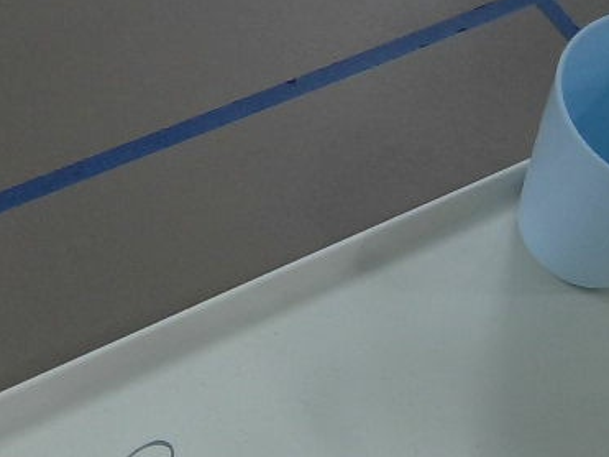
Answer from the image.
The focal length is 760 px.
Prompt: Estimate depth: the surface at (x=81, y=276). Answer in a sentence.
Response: From the lens, the surface at (x=81, y=276) is about 29.7 centimeters away.

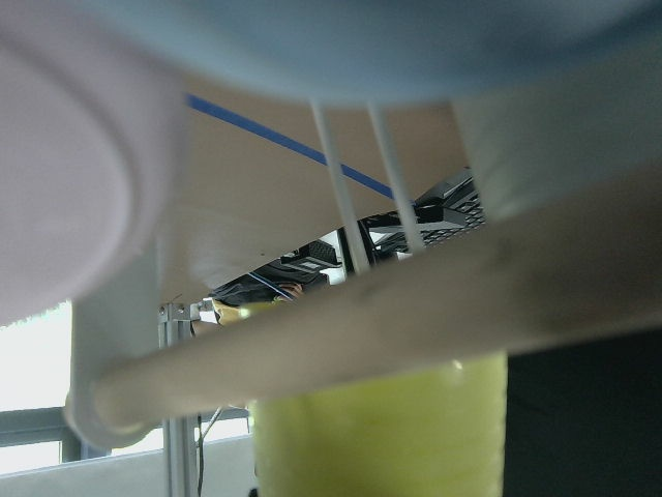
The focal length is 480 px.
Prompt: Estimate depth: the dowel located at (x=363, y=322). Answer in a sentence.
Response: From the lens, the dowel located at (x=363, y=322) is about 5.9 centimeters away.

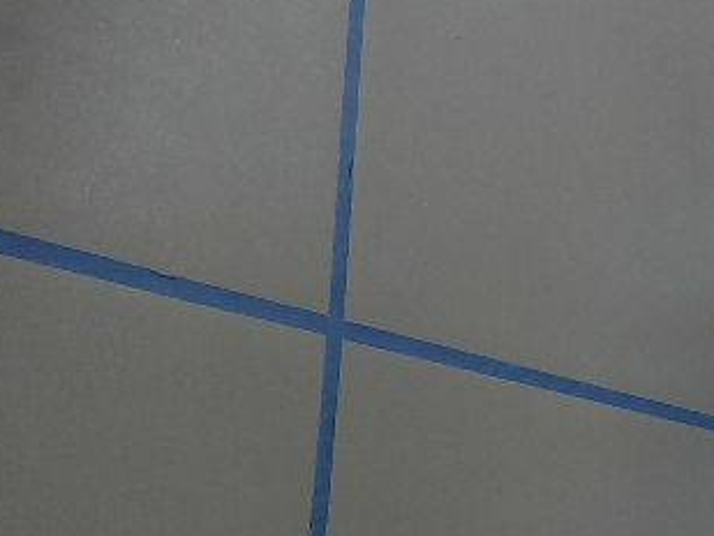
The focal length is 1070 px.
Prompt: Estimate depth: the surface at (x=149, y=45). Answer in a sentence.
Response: From the lens, the surface at (x=149, y=45) is about 48.6 centimeters away.

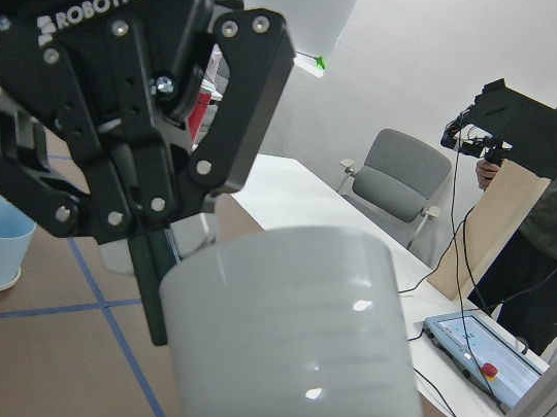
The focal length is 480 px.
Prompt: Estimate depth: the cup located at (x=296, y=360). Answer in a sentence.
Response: From the lens, the cup located at (x=296, y=360) is about 12.6 centimeters away.

